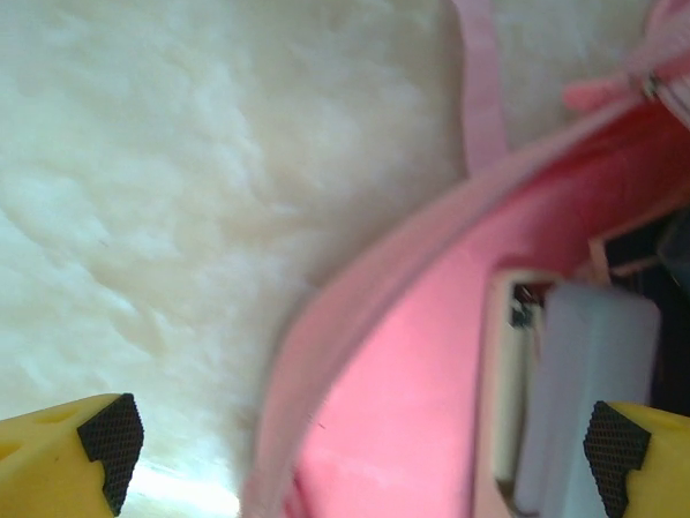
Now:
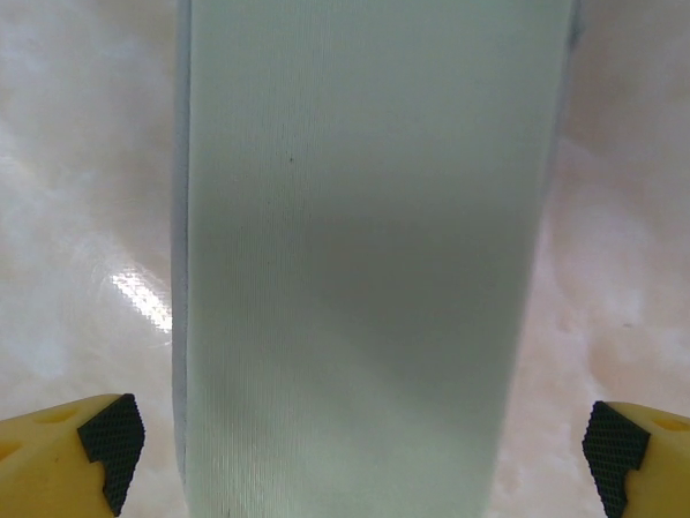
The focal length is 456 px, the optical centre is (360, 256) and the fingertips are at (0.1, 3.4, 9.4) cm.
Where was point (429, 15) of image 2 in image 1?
out of view
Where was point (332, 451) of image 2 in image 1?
out of view
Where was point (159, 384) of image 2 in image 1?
out of view
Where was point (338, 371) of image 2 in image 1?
out of view
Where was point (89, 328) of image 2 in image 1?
out of view
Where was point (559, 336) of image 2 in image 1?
[59, 272]
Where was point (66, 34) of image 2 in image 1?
out of view
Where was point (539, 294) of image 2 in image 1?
[22, 253]
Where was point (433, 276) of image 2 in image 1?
out of view
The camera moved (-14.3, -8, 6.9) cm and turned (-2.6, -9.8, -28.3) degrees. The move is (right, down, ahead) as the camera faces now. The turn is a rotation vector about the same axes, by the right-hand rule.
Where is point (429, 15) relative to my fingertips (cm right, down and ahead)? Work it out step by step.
In image 1: out of view, so can't triangulate
Depth by eye ≈ 11.3 cm
Right of the camera = (x - centre x) * depth / focal length = (429 - 360) * 11.3 / 456 = 1.7 cm
Down from the camera = (y - centre y) * depth / focal length = (15 - 256) * 11.3 / 456 = -6.0 cm
Offset = (right, down, depth) - fingertips = (1.7, -6.0, 11.3) - (0.1, 3.4, 9.4) = (1.6, -9.4, 1.9) cm
Between the fingers? no
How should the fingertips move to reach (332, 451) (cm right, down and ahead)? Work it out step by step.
In image 1: out of view, so can't triangulate
Depth by eye ≈ 13.4 cm
Right of the camera = (x - centre x) * depth / focal length = (332 - 360) * 13.4 / 456 = -0.8 cm
Down from the camera = (y - centre y) * depth / focal length = (451 - 256) * 13.4 / 456 = 5.7 cm
Offset = (right, down, depth) - fingertips = (-0.8, 5.7, 13.4) - (0.1, 3.4, 9.4) = (-0.9, 2.3, 4.0) cm
Between the fingers? no
